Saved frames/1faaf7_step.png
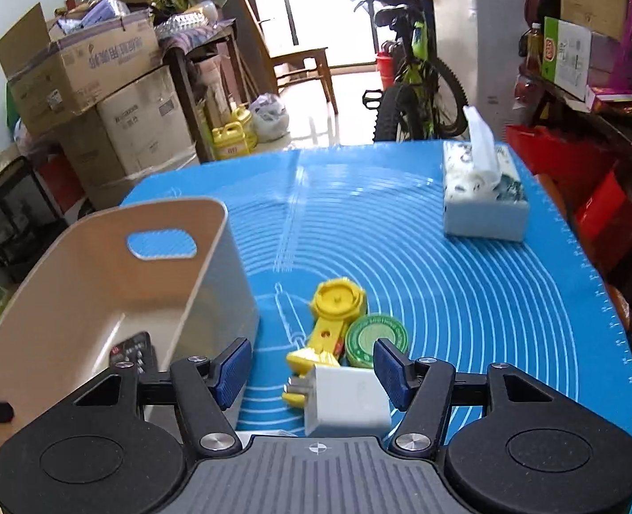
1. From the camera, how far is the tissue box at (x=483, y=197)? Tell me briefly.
29.0 centimeters from the camera.
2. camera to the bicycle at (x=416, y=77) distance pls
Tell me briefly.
The bicycle at (x=416, y=77) sits about 83.0 centimeters away.
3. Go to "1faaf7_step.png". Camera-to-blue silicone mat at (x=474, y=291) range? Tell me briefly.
Roughly 27.6 centimeters.
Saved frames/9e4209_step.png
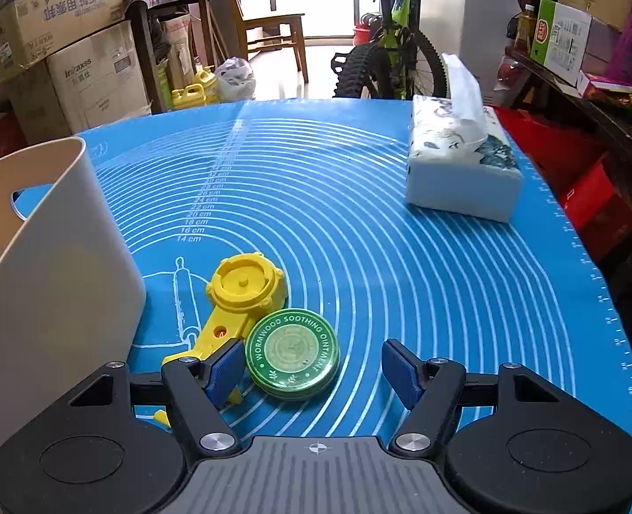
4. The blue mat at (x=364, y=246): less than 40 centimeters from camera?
yes
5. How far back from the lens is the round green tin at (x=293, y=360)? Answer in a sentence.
The camera is 15.8 centimeters from the round green tin at (x=293, y=360).
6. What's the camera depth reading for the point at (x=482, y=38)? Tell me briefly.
Looks like 93.1 centimeters.
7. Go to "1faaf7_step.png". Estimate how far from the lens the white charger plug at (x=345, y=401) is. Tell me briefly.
Looks like 19.0 centimeters.
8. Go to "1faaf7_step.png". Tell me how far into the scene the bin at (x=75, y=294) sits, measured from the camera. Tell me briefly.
That's 26.9 centimeters.
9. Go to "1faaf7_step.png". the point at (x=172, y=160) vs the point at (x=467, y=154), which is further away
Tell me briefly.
The point at (x=172, y=160), it's more distant.
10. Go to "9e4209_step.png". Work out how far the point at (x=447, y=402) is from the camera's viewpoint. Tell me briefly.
I'd estimate 7.0 centimeters.
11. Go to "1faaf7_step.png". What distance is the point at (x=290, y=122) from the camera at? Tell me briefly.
About 191.5 centimeters from the camera.
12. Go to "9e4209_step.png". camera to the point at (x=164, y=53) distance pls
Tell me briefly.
Somewhere near 106.3 centimeters.
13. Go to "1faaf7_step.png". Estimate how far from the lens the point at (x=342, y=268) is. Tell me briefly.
Close to 32.5 centimeters.
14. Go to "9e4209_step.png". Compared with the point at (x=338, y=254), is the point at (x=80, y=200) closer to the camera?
yes
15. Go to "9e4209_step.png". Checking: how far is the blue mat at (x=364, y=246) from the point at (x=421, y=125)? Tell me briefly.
11.7 centimeters
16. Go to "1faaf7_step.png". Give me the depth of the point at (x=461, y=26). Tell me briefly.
Roughly 109.6 centimeters from the viewpoint.
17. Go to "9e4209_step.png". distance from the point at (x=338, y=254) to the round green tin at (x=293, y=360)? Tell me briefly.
They're about 9.1 centimeters apart.
